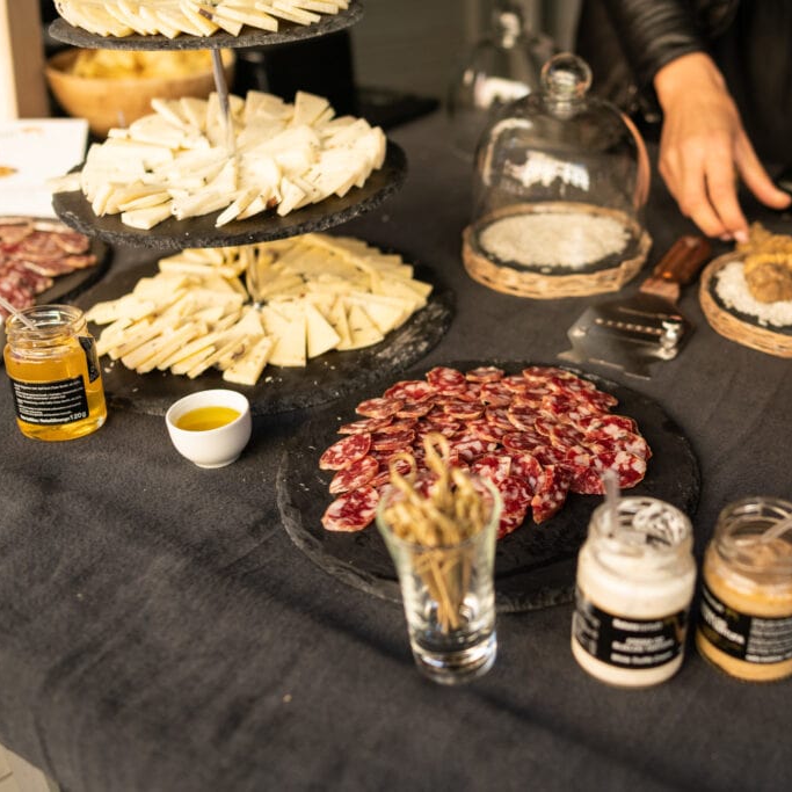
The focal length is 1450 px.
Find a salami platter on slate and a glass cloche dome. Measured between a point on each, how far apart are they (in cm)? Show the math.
Salami platter on slate: pixel (491, 443), depth ≈ 100.9 cm
Glass cloche dome: pixel (559, 191), depth ≈ 136.5 cm
Offset across the image ≈ 23.2 cm
Depth offset = 136.5 - 100.9 = 35.6 cm
Total distance = sqrt(offset across the image^2 + depth offset^2) = sqrt(23.2^2 + 35.6^2) = 42.5 cm
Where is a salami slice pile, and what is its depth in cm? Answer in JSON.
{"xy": [489, 440], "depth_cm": 101.1}
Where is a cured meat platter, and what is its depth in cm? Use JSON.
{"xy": [516, 550], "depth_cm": 93.5}
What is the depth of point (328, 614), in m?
0.902
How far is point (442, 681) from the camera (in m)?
0.857
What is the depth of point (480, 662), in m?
0.861
